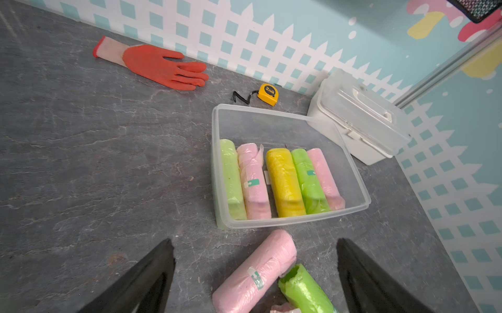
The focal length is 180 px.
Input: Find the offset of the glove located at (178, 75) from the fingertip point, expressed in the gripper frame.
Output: To bring the fingertips to the glove located at (178, 75), the gripper must move 17.7 cm to the left, 5.2 cm up and 38.6 cm forward.
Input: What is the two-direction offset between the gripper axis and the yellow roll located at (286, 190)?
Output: The sideways and vertical offset from the gripper's axis to the yellow roll located at (286, 190) is 6.2 cm to the right and 12.1 cm down.
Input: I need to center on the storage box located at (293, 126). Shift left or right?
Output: Aligning the TCP with the storage box located at (293, 126) requires a shift to the right.
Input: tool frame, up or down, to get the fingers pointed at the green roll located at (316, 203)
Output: To aim directly at the green roll located at (316, 203), the end effector must shift, in its own frame, down.
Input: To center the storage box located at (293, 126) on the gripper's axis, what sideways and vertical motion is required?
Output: The in-plane displacement from the gripper axis to the storage box located at (293, 126) amounts to 9.4 cm to the right and 4.7 cm down.
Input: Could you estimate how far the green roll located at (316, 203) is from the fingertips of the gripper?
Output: Measured at the fingertips, my distance to the green roll located at (316, 203) is 27.8 cm.
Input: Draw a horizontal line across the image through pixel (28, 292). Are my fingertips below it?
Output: No.
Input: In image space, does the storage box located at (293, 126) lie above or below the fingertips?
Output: The storage box located at (293, 126) appears above the fingertips in the photo.
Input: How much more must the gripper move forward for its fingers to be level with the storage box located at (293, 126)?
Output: The approach depth from the fingertips to the storage box located at (293, 126) is about 32.6 cm.
